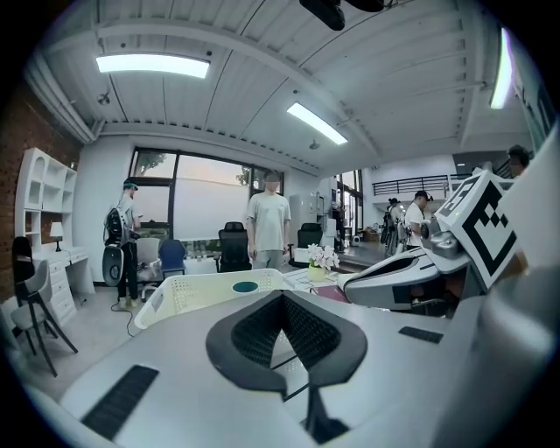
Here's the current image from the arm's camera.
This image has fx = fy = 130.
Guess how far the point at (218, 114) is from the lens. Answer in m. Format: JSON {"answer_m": 1.664}
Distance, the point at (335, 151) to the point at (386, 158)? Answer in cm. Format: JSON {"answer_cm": 124.1}
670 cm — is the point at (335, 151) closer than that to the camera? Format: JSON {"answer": true}
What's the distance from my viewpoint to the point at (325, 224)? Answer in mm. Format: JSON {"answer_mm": 3399}
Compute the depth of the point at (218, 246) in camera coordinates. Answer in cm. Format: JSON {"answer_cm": 267.8}
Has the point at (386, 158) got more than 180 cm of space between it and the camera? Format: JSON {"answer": true}
